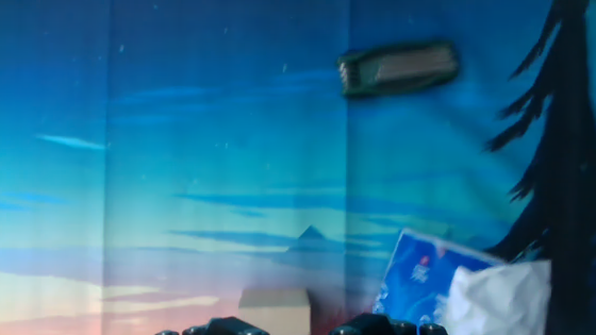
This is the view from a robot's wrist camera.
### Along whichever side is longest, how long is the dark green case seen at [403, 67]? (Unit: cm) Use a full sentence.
Measured end to end, the dark green case seen at [403, 67] is approximately 10.7 cm.

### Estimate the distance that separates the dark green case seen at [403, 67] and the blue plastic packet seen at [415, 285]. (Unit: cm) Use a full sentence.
The straight-line distance between the dark green case seen at [403, 67] and the blue plastic packet seen at [415, 285] is 19.2 cm.

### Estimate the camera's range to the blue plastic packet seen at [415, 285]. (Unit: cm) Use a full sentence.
Measured from the camera, the blue plastic packet seen at [415, 285] is 41.1 cm away.

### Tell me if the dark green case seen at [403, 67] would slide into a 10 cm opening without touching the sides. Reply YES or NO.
YES

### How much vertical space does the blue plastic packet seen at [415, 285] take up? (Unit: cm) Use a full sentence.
The blue plastic packet seen at [415, 285] rises 4.5 cm from the table.

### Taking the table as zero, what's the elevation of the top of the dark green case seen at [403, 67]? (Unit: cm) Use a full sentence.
The top of the dark green case seen at [403, 67] is 1.7 cm above the table.

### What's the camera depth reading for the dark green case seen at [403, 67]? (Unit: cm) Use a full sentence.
The image puts the dark green case seen at [403, 67] at a depth of 43.1 cm.

